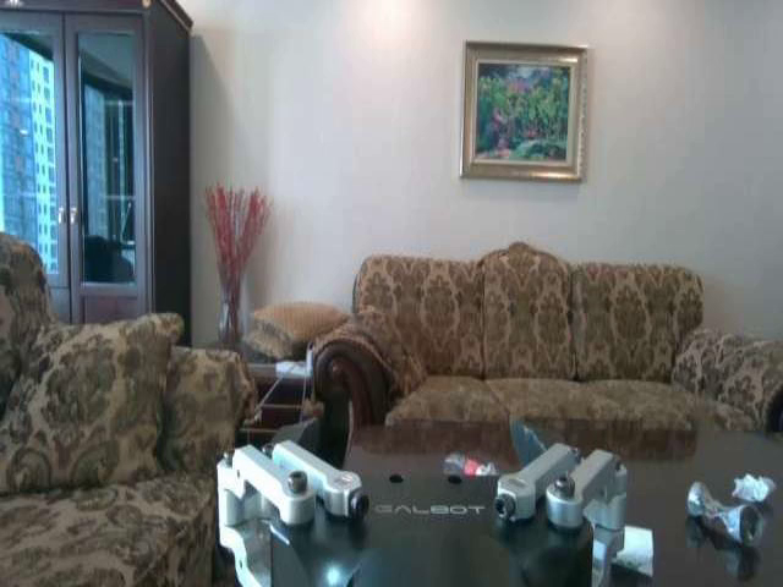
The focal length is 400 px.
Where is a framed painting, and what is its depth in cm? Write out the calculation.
Position in the image: (523, 110)
Opposite edges: (463, 109), (585, 113)
Size in the image = √((585 − 463)² + (113 − 109)²) = 122 px
Physical size ≈ 81.4 cm
Distance from the camera = focal length × physical size / size in the image = 400 × 81.4 / 122 = 266.9 cm
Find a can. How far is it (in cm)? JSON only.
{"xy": [721, 515], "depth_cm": 80.4}
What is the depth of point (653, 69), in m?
2.635
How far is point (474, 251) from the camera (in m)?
2.694
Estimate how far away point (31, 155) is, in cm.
232.2
